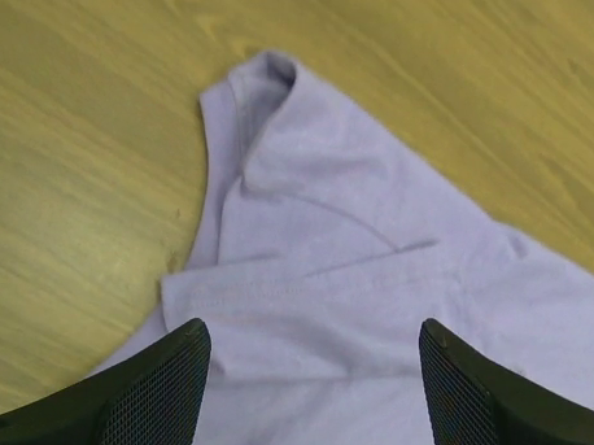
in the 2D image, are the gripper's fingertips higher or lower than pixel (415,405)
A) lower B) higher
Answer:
B
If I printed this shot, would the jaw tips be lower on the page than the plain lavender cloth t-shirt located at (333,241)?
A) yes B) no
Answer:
A
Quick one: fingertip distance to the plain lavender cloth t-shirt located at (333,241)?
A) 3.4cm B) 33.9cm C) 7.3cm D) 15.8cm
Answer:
D
